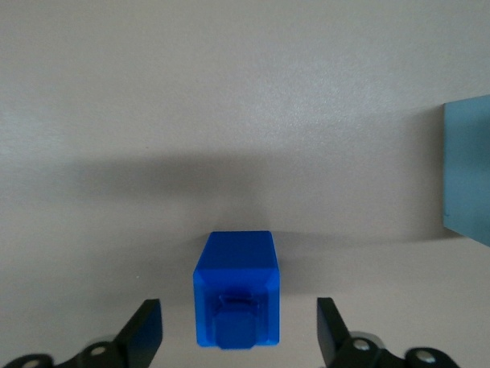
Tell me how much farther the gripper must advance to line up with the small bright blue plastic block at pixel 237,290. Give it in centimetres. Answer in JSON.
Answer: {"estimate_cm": 0.7}
